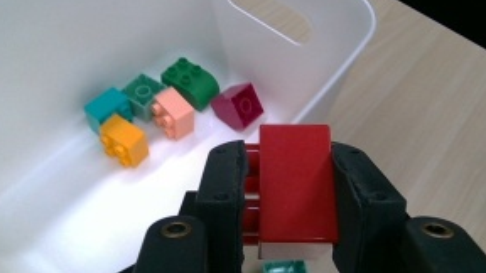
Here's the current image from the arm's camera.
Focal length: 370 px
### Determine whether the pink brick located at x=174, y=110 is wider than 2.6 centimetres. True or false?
true

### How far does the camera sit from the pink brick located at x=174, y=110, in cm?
Roughly 30.3 centimetres.

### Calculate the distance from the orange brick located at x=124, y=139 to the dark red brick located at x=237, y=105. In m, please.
0.099 metres or so.

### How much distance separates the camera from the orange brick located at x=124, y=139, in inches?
Roughly 11.1 inches.

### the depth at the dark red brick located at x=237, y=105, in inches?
Close to 12.6 inches.

